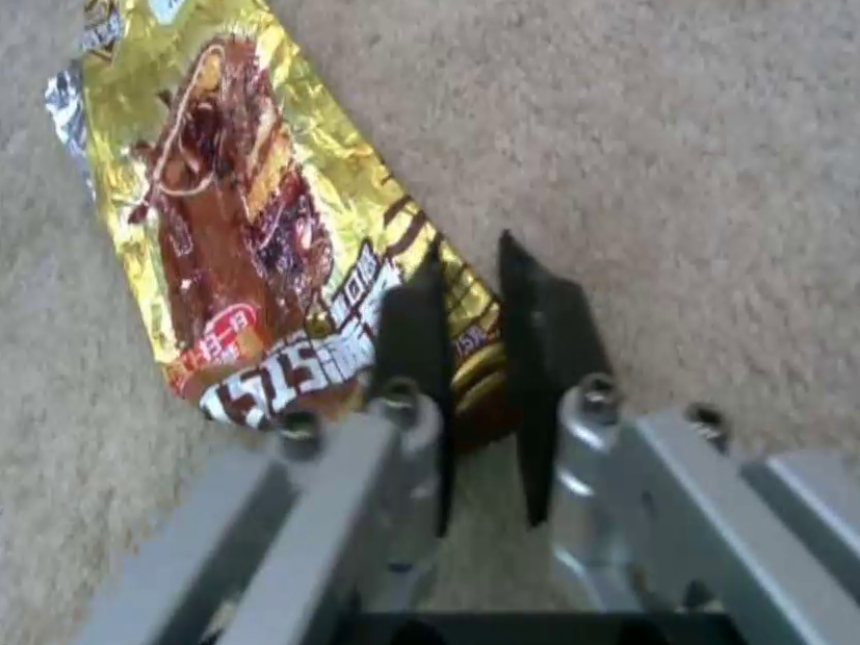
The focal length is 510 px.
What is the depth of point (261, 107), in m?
0.153
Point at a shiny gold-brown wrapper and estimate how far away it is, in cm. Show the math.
Location: (226, 210)
Edges: (141, 309), (363, 137)
Span in pixels = √((363 − 141)² + (309 − 137)²) = 281 px
Physical span ≈ 7.6 cm
Distance from the camera = focal length × physical span / span in pixels = 510 × 7.6 / 281 = 13.8 cm
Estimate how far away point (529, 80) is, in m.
0.153
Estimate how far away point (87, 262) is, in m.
0.179
